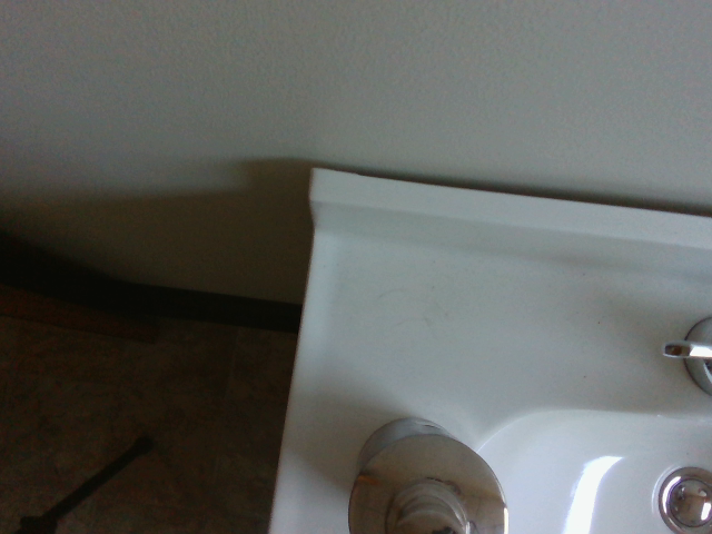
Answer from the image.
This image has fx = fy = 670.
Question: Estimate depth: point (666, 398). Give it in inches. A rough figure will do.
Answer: Around 16 in.

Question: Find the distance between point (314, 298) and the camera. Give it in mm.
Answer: Around 399 mm.

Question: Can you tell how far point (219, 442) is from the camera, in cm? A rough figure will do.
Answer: Around 121 cm.

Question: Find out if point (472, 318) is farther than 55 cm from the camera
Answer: No.

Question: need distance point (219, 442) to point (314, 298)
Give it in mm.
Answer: Around 893 mm.

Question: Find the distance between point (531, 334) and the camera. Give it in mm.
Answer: Around 401 mm.

